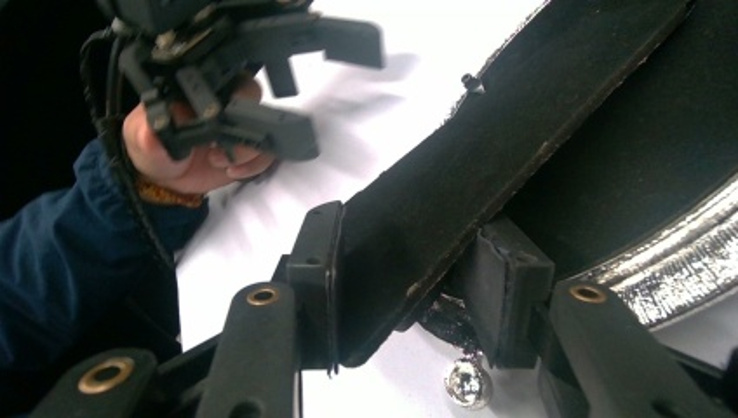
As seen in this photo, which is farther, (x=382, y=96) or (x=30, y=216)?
(x=30, y=216)

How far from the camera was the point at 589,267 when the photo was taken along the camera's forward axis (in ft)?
0.28

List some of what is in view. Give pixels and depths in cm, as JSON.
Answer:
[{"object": "black strap", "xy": [486, 148], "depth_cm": 9.7}]

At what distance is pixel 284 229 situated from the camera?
228 mm

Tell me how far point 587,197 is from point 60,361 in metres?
0.42

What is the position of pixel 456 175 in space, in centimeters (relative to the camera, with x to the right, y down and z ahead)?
(2.3, -0.9, 9.7)

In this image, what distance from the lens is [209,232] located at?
11.89 inches

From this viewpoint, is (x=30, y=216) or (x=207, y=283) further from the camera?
(x=30, y=216)

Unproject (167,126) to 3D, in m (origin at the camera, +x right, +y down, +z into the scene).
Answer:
(-0.097, -0.040, 0.183)

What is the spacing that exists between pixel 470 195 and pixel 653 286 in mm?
42

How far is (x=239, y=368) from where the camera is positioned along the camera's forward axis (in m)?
0.05

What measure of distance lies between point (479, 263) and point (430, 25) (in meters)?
0.20

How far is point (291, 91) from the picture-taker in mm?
255

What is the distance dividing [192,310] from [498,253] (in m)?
0.24

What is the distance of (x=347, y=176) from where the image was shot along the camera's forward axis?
21.2 cm

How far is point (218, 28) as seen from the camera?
0.21 meters

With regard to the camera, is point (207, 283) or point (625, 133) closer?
point (625, 133)

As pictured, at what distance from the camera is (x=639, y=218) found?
83 mm
